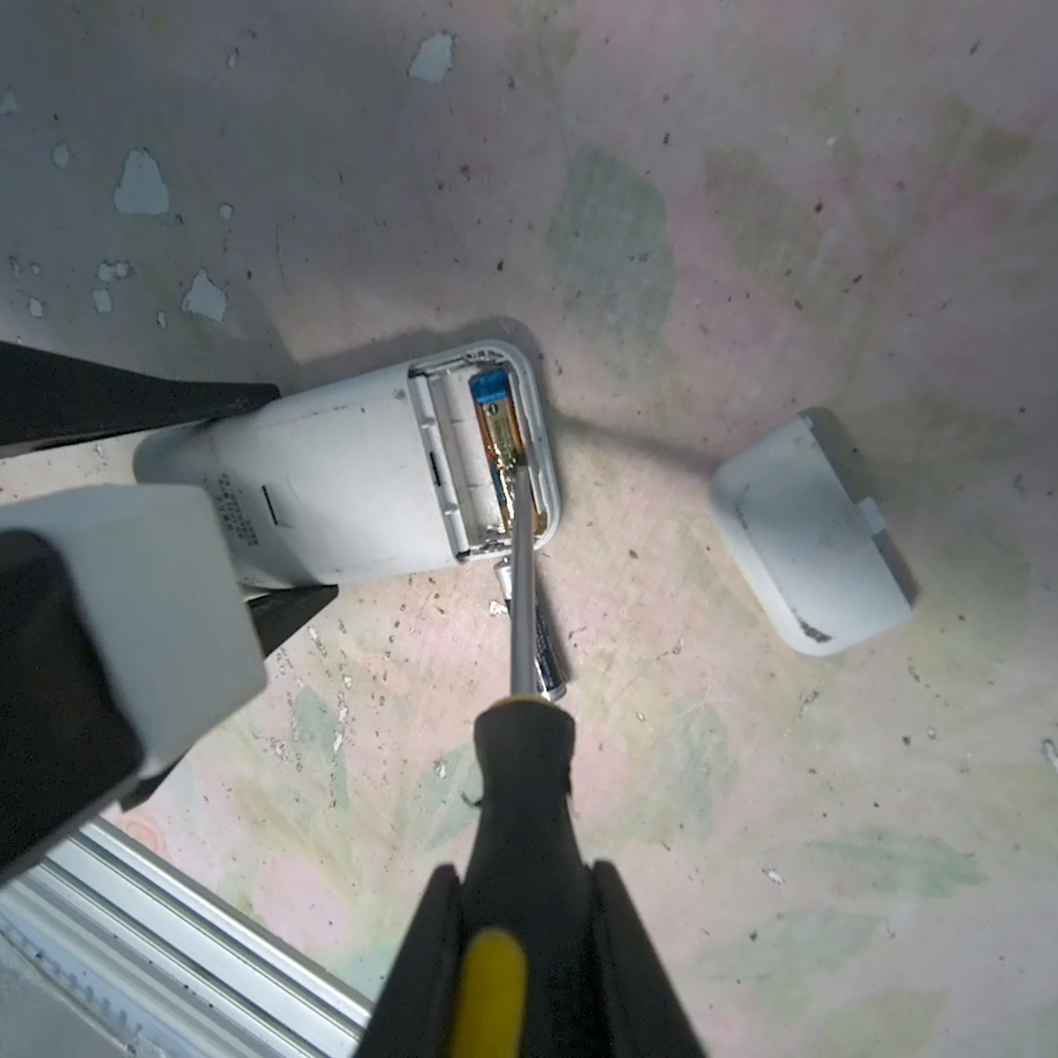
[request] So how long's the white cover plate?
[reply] 0.053 metres
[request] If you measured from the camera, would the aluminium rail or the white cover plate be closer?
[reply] The white cover plate
